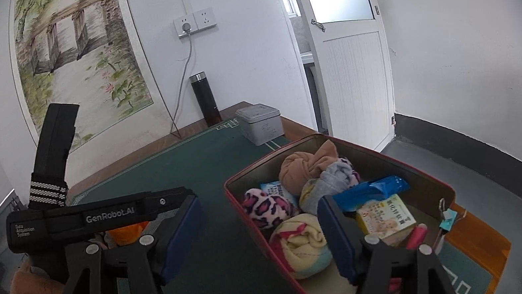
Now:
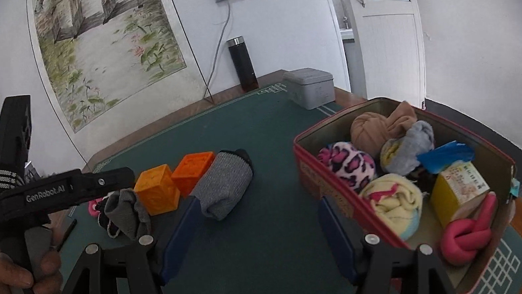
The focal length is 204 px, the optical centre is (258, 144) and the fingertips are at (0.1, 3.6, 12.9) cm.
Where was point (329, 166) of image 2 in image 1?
[244, 209]
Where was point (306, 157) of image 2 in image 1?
[232, 200]
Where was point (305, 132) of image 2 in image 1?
[235, 176]
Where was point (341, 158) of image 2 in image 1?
[251, 203]
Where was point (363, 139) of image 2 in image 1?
[286, 180]
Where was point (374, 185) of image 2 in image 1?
[282, 225]
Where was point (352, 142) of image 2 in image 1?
[279, 182]
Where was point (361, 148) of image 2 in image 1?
[286, 188]
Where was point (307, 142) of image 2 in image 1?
[239, 183]
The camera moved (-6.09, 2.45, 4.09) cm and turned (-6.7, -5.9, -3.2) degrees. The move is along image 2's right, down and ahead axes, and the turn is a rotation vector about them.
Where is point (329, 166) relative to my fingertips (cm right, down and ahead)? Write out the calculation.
In image 1: (244, 209)
Lens distortion: small
Without the rotation = (244, 209) rotated by (6.7, 5.9, 3.2) degrees = (262, 183)
Parallax in x = 262 - 329 = -67 px
Pixels from centre = 262 - 258 = 4 px
Depth = (focal length * move right - pixels from centre * move ahead) / parallax = (204 * (-6.09) - 4 * 4.09) / (-67) = (-1242.36 - 16.36) / (-67) = -1258.72 / (-67) = 18.8 cm
Right of the camera: about 6.9 cm
Down from the camera: about 2.1 cm
From the fingertips = (right, down, depth) - fingertips = (6.9, 2.1, 18.8) - (0.1, 3.6, 12.9) = (6.8, -1.5, 5.9) cm
Would the fingertips close on that exact spot? no
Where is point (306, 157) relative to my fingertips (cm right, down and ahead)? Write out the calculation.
In image 1: (232, 200)
Lens distortion: small
Without the rotation = (232, 200) rotated by (6.7, 5.9, 3.2) degrees = (251, 174)
Parallax in x = 251 - 306 = -55 px
Pixels from centre = 251 - 258 = -7 px
Depth = (focal length * move right - pixels from centre * move ahead) / parallax = (204 * (-6.09) - (-7) * 4.09) / (-55) = (-1242.36 - (-28.63)) / (-55) = -1213.73 / (-55) = 22.1 cm
Right of the camera = (x - centre x) * depth / focal length = (306 - 258) * 22.1 / 204 = 5.2 cm
Down from the camera = (y - centre y) * depth / focal length = (157 - 144) * 22.1 / 204 = 1.4 cm
From the fingertips = (right, down, depth) - fingertips = (5.2, 1.4, 22.1) - (0.1, 3.6, 12.9) = (5.1, -2.2, 9.2) cm
Would the fingertips close on that exact spot? no
